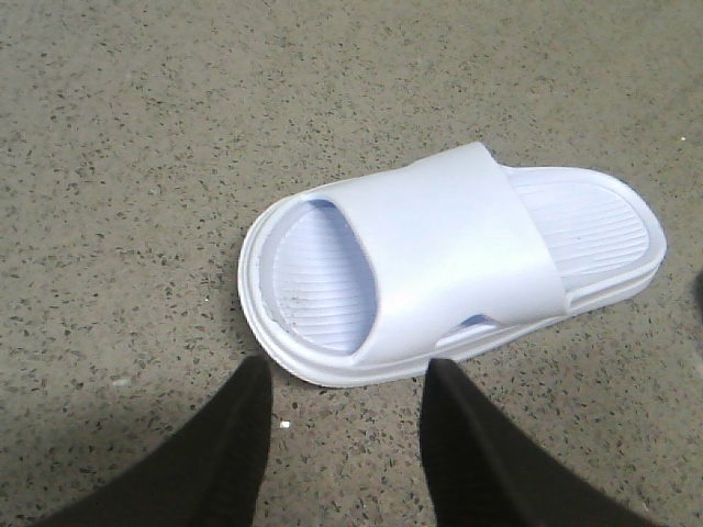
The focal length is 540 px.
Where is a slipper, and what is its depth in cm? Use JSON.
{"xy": [455, 253], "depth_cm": 21.9}
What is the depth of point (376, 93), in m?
0.334
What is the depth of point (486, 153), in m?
0.250
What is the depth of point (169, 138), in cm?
26.9
